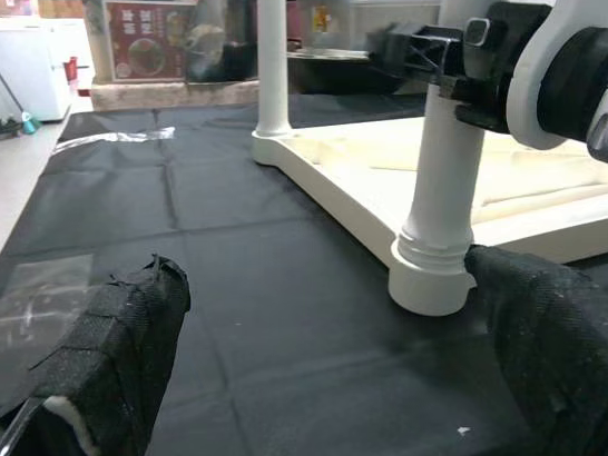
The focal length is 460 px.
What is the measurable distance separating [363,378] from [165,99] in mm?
1068

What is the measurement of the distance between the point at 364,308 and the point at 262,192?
0.219 metres

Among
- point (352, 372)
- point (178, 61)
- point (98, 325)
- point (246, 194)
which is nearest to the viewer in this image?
point (98, 325)

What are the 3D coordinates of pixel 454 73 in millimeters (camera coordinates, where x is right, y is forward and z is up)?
(70, 210, 71)

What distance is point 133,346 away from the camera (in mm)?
74

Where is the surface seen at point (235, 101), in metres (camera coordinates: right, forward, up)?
(-0.182, 1.210, 0.337)

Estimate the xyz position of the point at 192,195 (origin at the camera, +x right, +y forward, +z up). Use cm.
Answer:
(-11.5, 46.8, 3.4)

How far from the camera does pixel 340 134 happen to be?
0.560 meters

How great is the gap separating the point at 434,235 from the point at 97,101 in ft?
3.491

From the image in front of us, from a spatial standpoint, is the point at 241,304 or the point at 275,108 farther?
the point at 275,108

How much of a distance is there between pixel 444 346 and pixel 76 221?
13.04 inches

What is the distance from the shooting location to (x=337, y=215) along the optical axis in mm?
404

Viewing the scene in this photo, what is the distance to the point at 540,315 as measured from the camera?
77 millimetres

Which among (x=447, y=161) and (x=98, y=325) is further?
(x=447, y=161)

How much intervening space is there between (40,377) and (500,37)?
0.670 ft

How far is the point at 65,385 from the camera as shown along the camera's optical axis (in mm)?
60

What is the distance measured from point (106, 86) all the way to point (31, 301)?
3.128 feet

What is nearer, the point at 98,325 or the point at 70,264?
the point at 98,325

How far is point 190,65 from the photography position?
116.2 centimetres

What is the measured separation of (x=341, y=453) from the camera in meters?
0.195

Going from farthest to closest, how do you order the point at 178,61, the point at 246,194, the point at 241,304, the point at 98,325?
the point at 178,61, the point at 246,194, the point at 241,304, the point at 98,325

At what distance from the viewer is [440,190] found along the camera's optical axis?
256mm

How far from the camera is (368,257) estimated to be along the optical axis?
1.167ft
